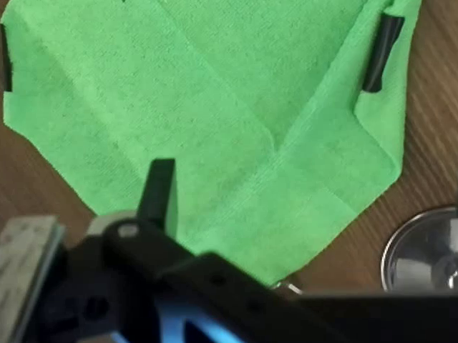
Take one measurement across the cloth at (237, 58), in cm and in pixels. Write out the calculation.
Real size ≈ 27.8 cm
Edge pixels: (1, 20), (406, 86)
Size in the image = √((406 - 1)² + (86 - 20)²) = 410 px
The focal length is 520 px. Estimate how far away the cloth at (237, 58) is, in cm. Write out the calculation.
Distance from the camera = focal length × real size / size in the image = 520 × 27.8 / 410 = 35.3 cm
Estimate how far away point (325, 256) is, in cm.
36.9
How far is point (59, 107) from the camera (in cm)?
37.6
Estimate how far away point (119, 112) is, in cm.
36.5
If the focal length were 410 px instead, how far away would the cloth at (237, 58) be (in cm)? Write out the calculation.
Distance from the camera = focal length × real size / size in the image = 410 × 27.8 / 410 = 27.8 cm
